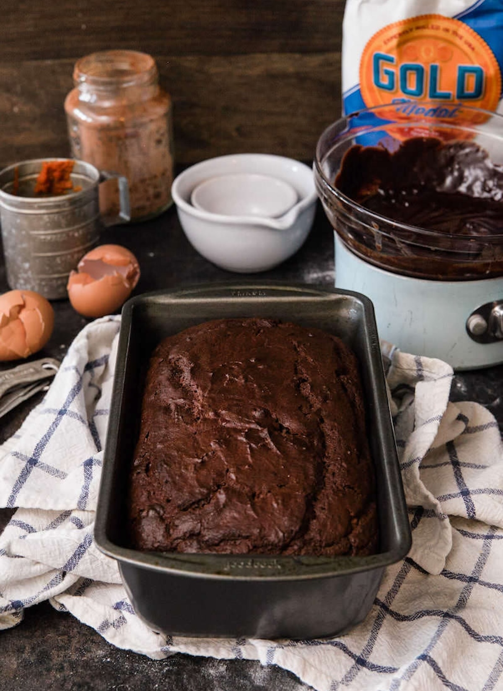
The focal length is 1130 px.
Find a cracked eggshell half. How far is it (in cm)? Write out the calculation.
Position in the image: (103, 280)
Edge pixels: (76, 310), (129, 251)
Apparent size = sqrt((129 - 76)**2 + (310 - 251)**2) = 79 px
Real size ~ 5.2 cm
Distance from the camera = focal length * real size / apparent size = 1130 * 5.2 / 79 = 74.4 cm
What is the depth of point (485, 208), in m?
0.73
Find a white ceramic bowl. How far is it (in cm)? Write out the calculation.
Position in the image: (246, 229)
Edge pixels: (178, 217), (315, 210)
Apparent size = sqrt((315 - 178)**2 + (217 - 210)**2) = 137 px
Real size ~ 9.5 cm
Distance from the camera = focal length * real size / apparent size = 1130 * 9.5 / 137 = 78.4 cm
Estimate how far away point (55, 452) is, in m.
0.64
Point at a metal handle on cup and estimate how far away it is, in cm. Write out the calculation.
Position in the image: (122, 198)
Edge pixels: (115, 172), (121, 222)
Apparent size = sqrt((121 - 115)**2 + (222 - 172)**2) = 50 px
Real size ~ 3.5 cm
Distance from the camera = focal length * real size / apparent size = 1130 * 3.5 / 50 = 79.1 cm
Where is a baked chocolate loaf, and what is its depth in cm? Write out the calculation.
Position in the image: (253, 445)
Edge pixels: (148, 378), (376, 522)
Apparent size = sqrt((376 - 148)**2 + (522 - 378)**2) = 270 px
Real size ~ 13.9 cm
Distance from the camera = focal length * real size / apparent size = 1130 * 13.9 / 270 = 58.2 cm
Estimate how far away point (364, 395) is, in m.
0.62
